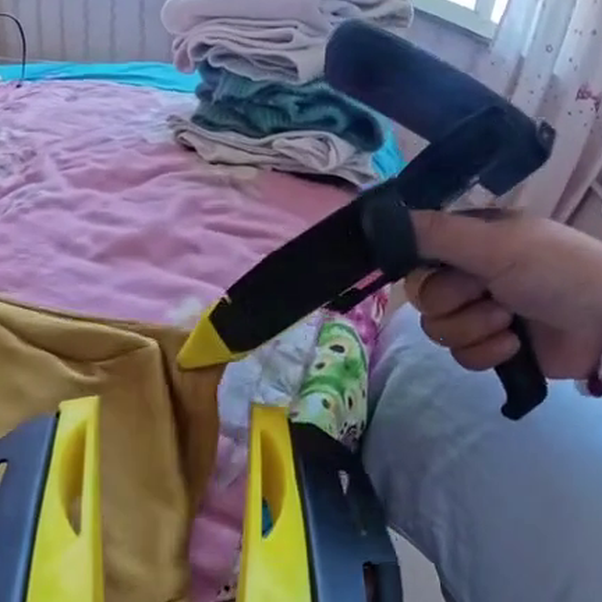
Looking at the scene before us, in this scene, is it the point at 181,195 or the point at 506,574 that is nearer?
the point at 506,574

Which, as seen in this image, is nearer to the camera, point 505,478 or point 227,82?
point 505,478

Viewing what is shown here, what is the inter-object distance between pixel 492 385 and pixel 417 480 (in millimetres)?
90

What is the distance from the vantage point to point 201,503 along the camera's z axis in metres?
0.190

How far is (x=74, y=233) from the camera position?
33.0 centimetres

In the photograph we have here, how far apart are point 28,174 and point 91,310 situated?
11.46 inches

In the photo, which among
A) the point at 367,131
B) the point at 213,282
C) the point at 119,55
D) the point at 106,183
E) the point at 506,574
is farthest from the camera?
the point at 119,55

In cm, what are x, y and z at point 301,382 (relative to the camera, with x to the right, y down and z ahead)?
(0.2, 5.9, 29.1)

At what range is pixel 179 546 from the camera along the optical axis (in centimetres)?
15.9

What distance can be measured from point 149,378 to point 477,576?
251 millimetres

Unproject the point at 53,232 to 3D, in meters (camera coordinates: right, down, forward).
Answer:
(-0.226, -0.077, 0.324)

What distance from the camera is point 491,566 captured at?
0.209 meters

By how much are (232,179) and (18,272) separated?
293 mm

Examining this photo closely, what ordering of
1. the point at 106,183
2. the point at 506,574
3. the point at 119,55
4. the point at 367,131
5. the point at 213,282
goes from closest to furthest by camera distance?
the point at 506,574 → the point at 213,282 → the point at 106,183 → the point at 367,131 → the point at 119,55

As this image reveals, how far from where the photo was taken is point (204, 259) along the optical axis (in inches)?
13.69

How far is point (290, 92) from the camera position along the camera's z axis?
52.0cm

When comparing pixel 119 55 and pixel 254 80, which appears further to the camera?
pixel 119 55

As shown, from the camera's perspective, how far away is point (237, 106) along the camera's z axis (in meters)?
0.549

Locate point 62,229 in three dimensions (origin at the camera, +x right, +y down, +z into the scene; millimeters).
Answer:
(-220, -80, 330)

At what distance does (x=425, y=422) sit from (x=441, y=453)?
2.8 cm

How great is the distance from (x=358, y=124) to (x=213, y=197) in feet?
0.757

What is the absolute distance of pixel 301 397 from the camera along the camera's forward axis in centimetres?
27.8

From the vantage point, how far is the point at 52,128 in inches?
21.87
